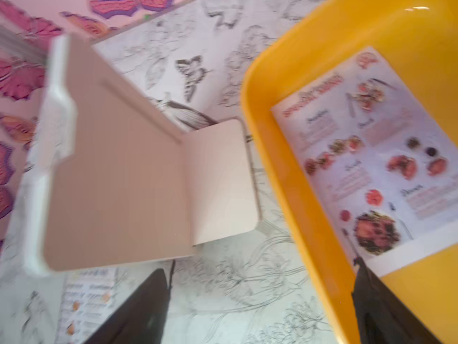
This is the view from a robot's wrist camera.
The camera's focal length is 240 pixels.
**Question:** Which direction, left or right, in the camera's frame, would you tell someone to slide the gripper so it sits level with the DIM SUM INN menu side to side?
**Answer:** right

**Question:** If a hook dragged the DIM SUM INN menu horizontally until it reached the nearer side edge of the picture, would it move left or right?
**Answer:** right

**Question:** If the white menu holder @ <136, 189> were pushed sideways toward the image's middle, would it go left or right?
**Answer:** right

